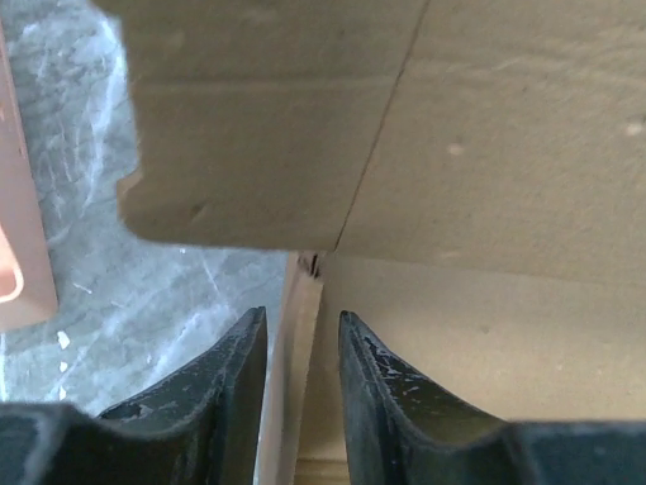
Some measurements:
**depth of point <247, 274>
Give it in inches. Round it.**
9 in

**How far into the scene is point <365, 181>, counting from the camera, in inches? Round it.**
4 in

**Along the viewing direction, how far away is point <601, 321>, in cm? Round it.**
17 cm

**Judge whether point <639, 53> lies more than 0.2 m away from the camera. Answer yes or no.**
no

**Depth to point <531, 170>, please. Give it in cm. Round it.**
10 cm

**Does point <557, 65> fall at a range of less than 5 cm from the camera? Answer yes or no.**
no

